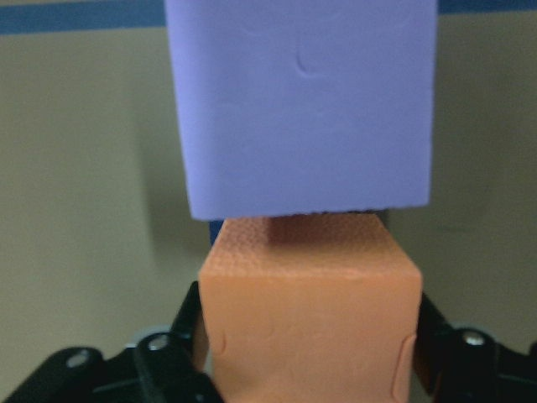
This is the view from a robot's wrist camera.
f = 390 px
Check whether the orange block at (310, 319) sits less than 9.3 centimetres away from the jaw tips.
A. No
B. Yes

B

